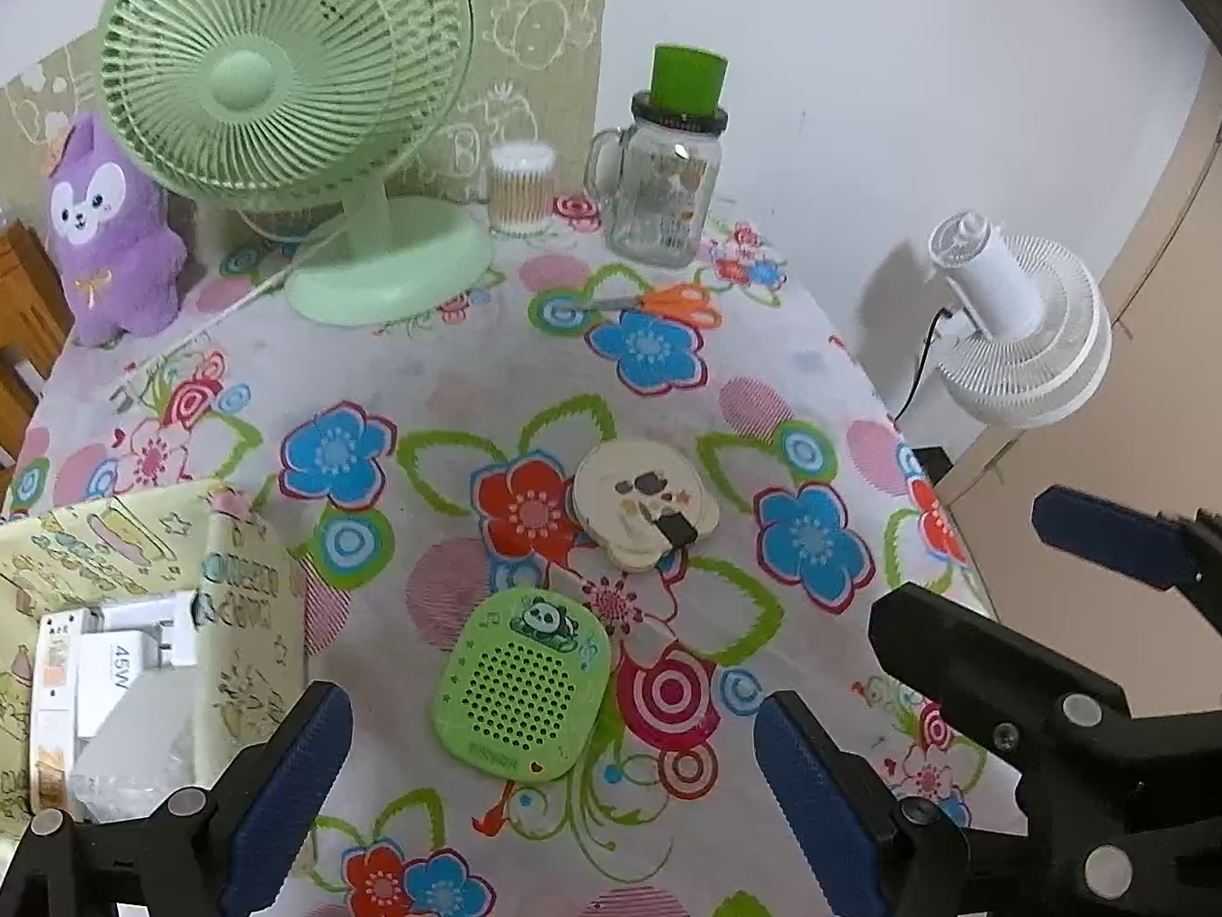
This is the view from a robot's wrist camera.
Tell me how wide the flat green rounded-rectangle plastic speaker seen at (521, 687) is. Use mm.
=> The flat green rounded-rectangle plastic speaker seen at (521, 687): about 74 mm.
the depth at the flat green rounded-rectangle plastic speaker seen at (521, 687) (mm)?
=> Close to 247 mm.
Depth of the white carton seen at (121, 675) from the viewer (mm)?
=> Looks like 210 mm.
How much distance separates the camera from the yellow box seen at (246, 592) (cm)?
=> The camera is 19.1 cm from the yellow box seen at (246, 592).
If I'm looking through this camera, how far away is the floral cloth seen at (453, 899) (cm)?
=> About 20.7 cm.
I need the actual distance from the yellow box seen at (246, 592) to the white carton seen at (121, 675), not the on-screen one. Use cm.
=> Around 10.9 cm, point to point.
